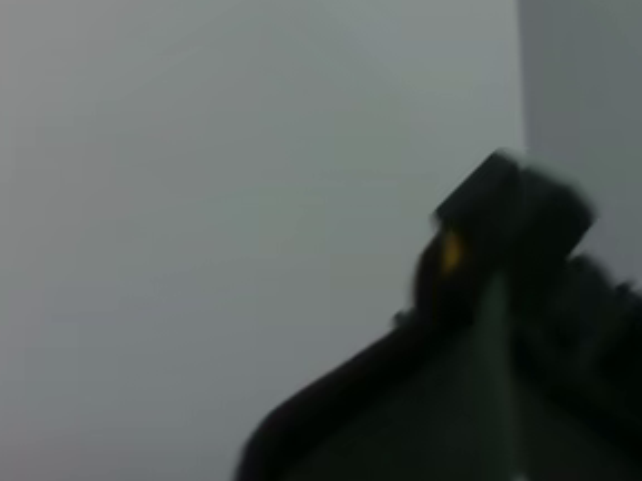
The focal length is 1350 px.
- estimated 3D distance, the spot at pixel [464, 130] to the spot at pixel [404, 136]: 42 millimeters
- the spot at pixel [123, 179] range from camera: 987 millimeters
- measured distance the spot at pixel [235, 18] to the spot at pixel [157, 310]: 225 millimeters
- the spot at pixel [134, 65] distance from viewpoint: 1007 millimeters
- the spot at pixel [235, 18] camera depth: 1000 millimeters
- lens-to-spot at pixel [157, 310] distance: 957 millimeters
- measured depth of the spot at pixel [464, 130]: 950 millimeters
